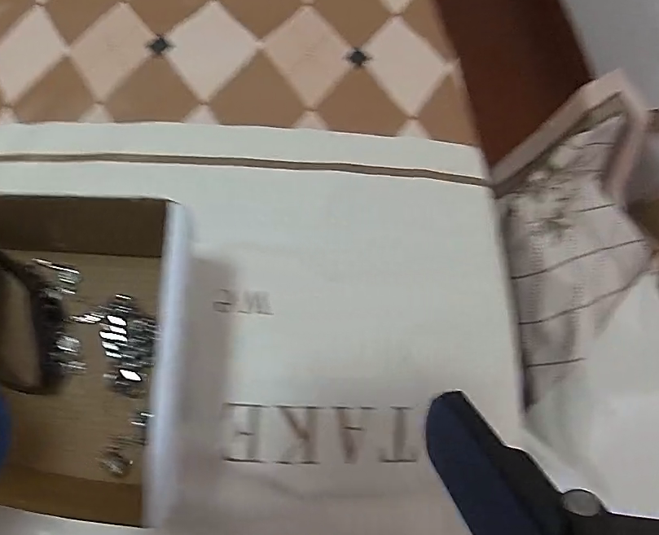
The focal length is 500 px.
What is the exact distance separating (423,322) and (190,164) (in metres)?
0.15

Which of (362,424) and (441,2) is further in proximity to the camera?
(441,2)

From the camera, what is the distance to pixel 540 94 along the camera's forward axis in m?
0.88

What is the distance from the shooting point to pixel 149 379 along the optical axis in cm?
22.0

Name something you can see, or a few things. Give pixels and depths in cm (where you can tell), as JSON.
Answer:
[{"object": "open white cardboard box", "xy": [173, 348], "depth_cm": 16.4}, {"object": "black watch", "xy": [26, 317], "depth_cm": 21.6}, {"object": "silver chain", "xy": [128, 342]}, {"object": "patterned bag", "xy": [580, 220], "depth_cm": 58.7}]

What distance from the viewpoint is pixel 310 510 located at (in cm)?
22.3

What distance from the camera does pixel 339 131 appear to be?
27.2 centimetres

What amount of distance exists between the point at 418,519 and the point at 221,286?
0.512 feet

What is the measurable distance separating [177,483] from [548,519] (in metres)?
0.18

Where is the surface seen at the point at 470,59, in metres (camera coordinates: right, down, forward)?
(0.281, -0.380, 0.868)

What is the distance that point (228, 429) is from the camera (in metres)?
0.23

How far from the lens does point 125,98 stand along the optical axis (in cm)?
25.5

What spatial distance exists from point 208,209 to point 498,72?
811 millimetres

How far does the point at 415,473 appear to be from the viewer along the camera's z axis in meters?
0.24

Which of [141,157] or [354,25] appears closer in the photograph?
[141,157]

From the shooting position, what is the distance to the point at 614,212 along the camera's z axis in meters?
0.62

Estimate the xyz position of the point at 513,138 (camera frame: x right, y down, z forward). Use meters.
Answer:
(0.339, -0.222, 0.844)

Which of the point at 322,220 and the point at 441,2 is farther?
the point at 441,2
